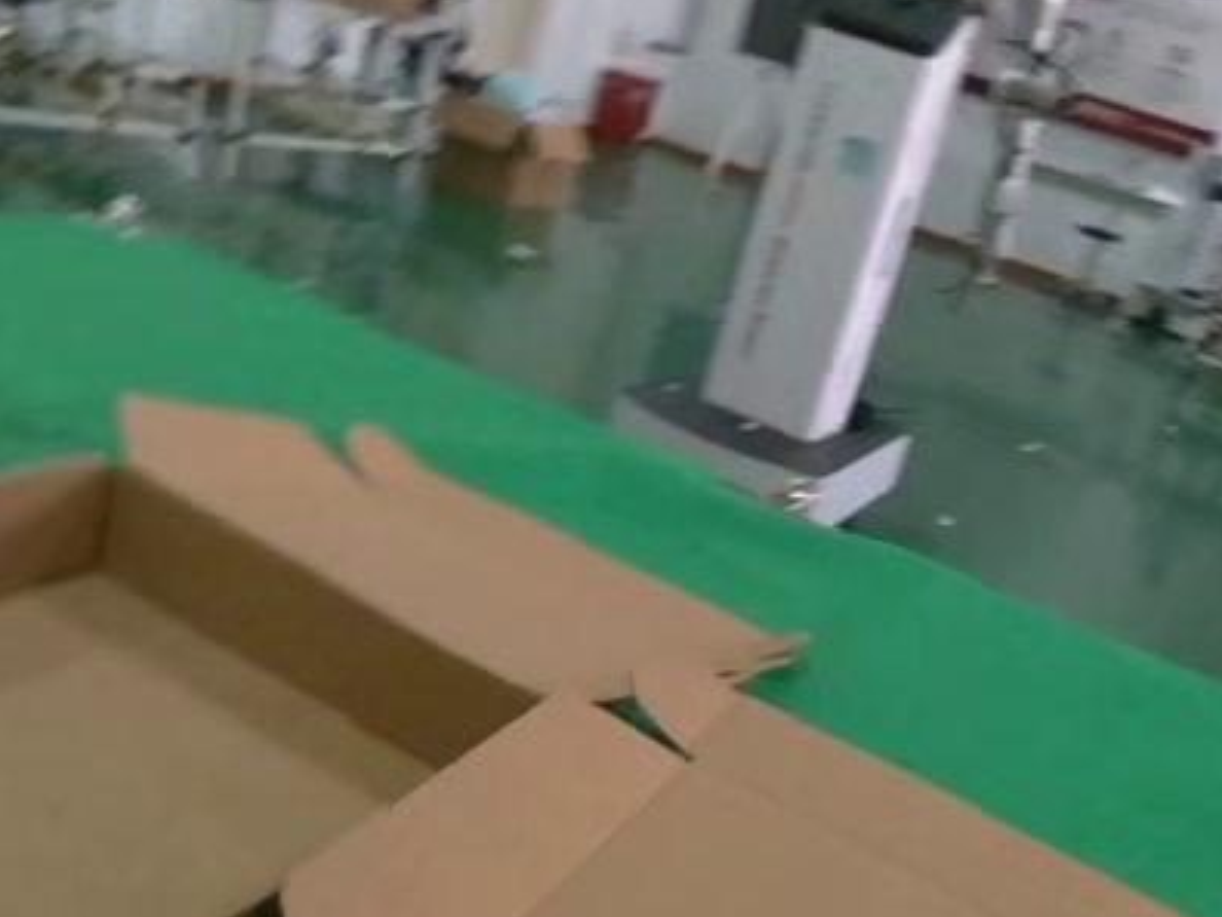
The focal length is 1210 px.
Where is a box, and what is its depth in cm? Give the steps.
Pixel: (507, 162)
Endpoints: (444, 138), (574, 175)
Apparent span = √((574 - 444)² + (175 - 138)²) = 135 px
Physical span ≈ 60.4 cm
Depth = focal length · physical span / apparent span = 1210 · 60.4 / 135 = 541.4 cm
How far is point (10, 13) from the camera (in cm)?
412.9
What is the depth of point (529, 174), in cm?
542.4
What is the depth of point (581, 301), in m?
4.215
